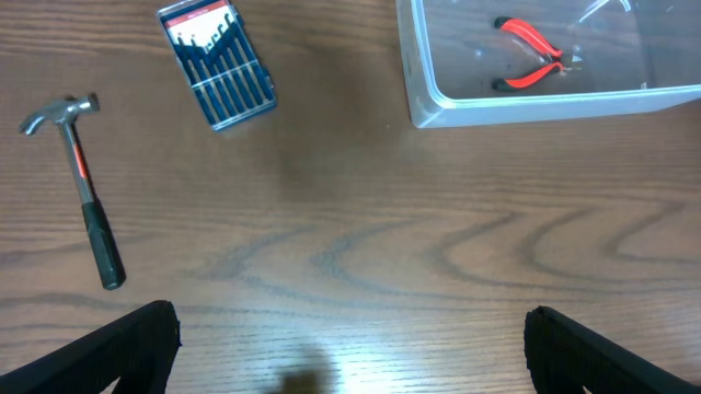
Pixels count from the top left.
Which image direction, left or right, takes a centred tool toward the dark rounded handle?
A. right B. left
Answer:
B. left
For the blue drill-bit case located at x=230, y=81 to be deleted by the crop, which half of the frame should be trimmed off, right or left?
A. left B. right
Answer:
A. left
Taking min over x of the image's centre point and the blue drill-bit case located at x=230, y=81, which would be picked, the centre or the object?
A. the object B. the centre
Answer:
A. the object
